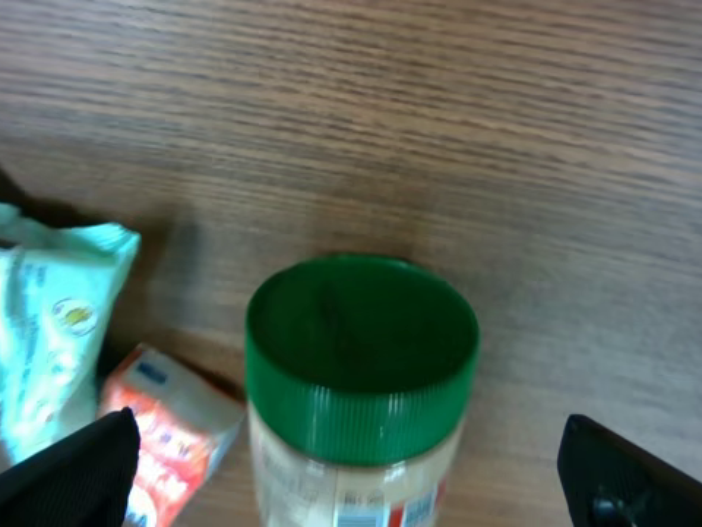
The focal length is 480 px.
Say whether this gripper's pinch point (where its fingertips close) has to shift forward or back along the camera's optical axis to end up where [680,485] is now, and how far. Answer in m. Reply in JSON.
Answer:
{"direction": "back", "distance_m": 0.030}

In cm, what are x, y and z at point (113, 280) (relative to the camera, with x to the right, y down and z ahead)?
(-7.2, 0.5, 14.3)

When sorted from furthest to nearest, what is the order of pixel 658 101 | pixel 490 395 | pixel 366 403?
pixel 490 395
pixel 658 101
pixel 366 403

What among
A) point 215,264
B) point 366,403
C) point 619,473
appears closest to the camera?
point 619,473

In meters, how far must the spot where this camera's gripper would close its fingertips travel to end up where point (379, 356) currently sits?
0.03

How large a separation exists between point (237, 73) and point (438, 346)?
9.6 cm

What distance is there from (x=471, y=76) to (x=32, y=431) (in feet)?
0.58

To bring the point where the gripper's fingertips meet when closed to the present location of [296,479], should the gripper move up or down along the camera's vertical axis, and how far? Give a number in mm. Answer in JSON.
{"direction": "down", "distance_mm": 22}

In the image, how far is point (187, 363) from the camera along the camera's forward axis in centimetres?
19.7

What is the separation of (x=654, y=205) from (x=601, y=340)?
5.3cm

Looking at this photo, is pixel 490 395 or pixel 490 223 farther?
pixel 490 395

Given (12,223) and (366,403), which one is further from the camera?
(12,223)

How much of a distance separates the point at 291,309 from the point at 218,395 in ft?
0.27

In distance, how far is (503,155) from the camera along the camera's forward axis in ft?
0.47

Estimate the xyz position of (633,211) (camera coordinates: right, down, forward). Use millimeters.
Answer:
(89, -16, 148)

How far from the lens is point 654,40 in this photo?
0.12 metres

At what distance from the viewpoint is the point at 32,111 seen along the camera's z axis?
149mm

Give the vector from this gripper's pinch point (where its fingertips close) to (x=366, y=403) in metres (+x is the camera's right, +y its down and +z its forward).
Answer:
(0.004, -0.002, 0.015)

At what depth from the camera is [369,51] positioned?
132 mm

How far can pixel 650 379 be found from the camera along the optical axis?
0.593ft

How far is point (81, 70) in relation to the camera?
0.463 ft

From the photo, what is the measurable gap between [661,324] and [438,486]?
0.10 meters

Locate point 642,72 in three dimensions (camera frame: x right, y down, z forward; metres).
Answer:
(0.080, -0.052, 0.129)

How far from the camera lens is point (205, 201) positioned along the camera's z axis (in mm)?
159

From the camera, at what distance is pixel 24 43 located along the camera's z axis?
5.46 inches

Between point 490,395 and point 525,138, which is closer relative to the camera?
point 525,138
